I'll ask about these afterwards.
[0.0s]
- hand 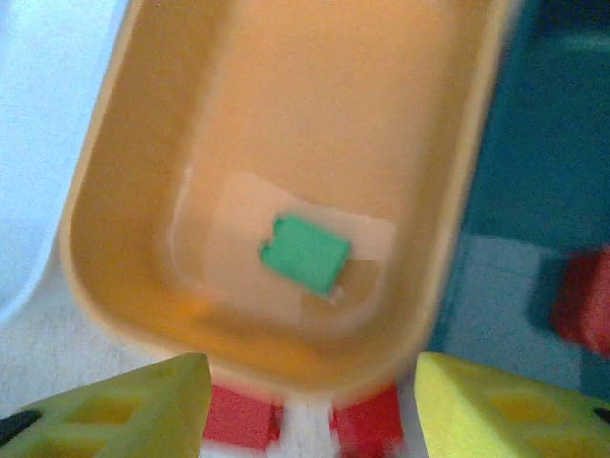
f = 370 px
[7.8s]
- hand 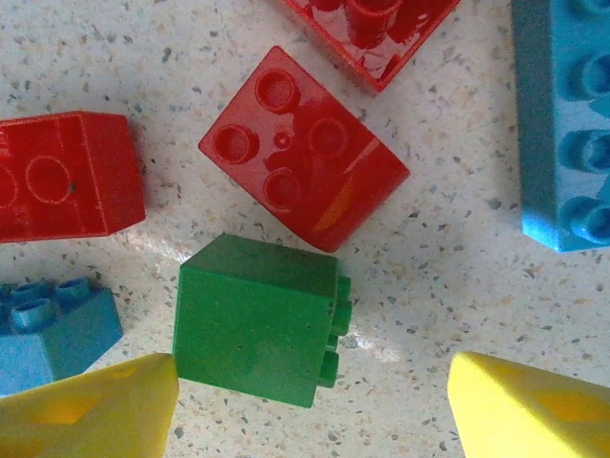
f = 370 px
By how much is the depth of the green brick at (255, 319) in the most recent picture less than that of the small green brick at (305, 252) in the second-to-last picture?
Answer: 10.2 cm.
